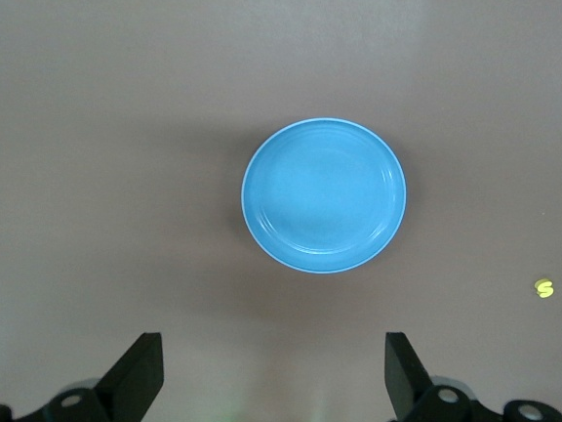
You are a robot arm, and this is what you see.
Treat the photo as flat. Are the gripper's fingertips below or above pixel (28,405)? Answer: Above.
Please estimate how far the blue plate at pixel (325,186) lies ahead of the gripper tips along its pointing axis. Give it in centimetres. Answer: ~30.9 cm.
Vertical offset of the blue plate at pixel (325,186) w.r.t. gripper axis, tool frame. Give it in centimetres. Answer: Up: 5.0 cm.
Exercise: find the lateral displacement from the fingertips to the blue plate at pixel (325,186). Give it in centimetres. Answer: Right: 4.3 cm.
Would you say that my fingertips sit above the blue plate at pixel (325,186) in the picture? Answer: No.
